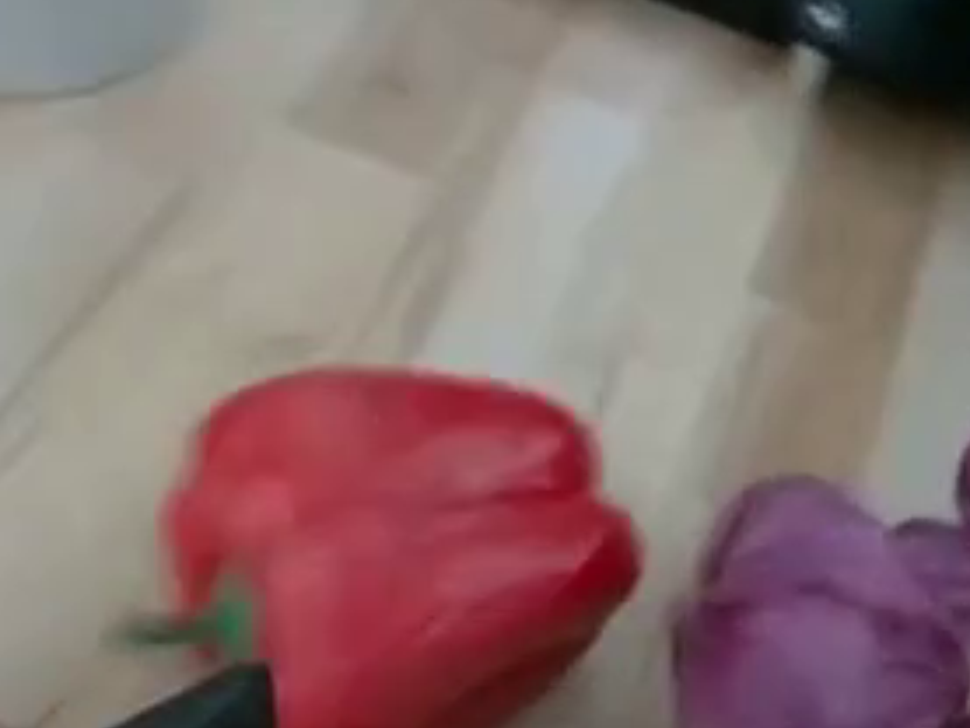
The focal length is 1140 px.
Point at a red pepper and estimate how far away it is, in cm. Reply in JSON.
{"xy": [400, 551], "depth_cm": 17.7}
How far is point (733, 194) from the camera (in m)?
0.326
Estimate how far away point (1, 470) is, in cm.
24.2
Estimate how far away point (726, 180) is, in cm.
32.9
